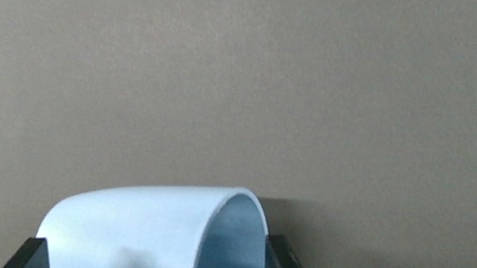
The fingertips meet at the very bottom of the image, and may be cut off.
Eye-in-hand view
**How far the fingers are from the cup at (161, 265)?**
about 0.9 in

